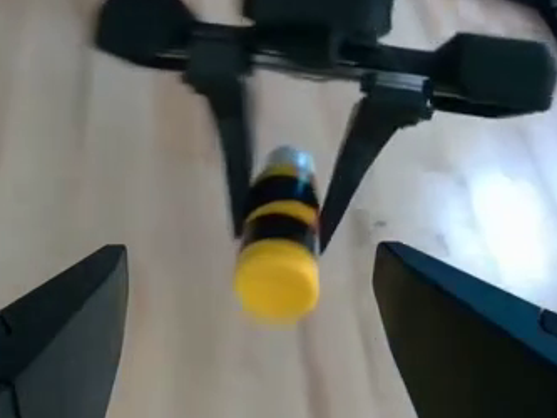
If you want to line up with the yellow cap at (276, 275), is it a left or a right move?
right

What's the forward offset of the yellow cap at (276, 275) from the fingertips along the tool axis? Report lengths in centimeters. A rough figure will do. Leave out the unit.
9

